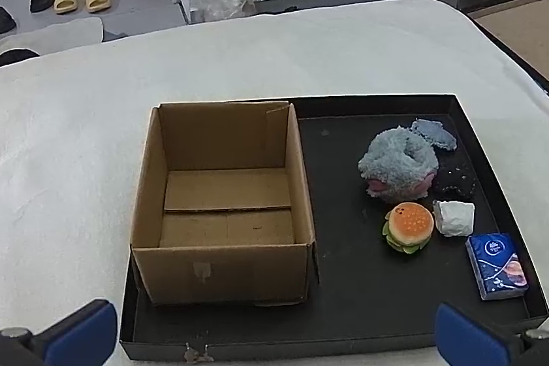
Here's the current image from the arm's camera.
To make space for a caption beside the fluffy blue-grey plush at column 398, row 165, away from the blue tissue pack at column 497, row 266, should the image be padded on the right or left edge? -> left
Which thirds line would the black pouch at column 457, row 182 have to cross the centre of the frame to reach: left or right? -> left
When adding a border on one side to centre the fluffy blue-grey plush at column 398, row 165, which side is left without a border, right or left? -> left
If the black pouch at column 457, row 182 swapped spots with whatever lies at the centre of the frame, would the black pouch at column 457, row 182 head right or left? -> left
